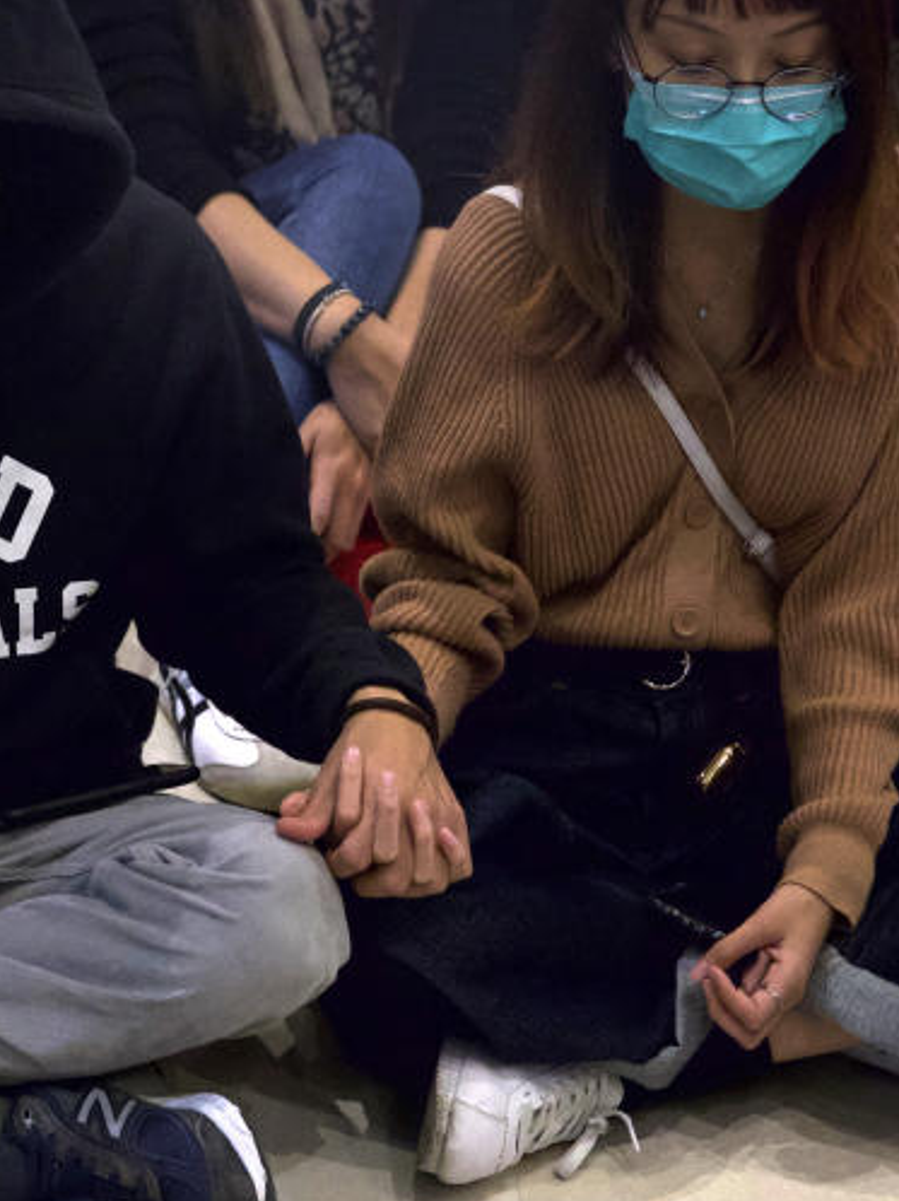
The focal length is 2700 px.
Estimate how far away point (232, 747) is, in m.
2.389
